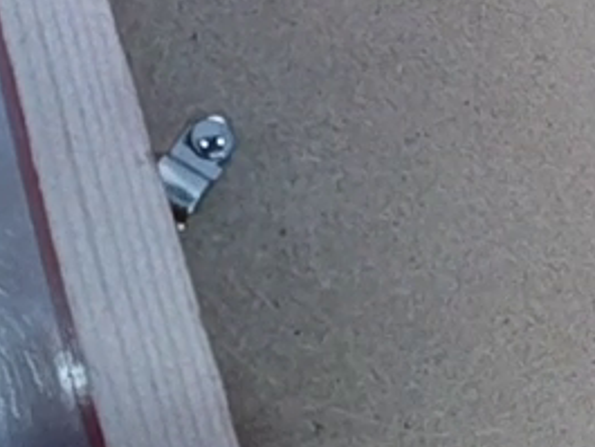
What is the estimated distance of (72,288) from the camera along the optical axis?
90 mm

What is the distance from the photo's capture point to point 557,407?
0.399ft

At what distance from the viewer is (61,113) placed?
0.10 meters

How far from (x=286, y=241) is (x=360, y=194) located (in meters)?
0.01

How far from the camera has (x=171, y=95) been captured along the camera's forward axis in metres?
0.12

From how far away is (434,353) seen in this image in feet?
0.38

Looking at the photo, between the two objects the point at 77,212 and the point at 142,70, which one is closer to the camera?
the point at 77,212

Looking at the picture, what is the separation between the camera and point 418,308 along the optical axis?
118mm

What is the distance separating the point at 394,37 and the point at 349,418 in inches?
2.51

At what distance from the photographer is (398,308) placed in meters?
0.12

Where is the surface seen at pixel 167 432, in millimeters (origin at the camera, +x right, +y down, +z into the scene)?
(-15, 24, 89)

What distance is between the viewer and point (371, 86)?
12.8 cm

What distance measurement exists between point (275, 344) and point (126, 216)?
1.15 inches

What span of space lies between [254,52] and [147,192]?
0.04 meters

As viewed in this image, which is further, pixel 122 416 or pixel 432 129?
pixel 432 129

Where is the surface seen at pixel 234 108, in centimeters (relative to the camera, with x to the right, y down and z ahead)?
(-0.9, -1.7, 11.9)

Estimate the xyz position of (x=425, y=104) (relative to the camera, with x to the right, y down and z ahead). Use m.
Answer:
(0.021, -0.020, 0.130)

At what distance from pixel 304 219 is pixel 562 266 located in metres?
0.05

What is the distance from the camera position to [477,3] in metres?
0.14

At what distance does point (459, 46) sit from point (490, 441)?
0.218 feet
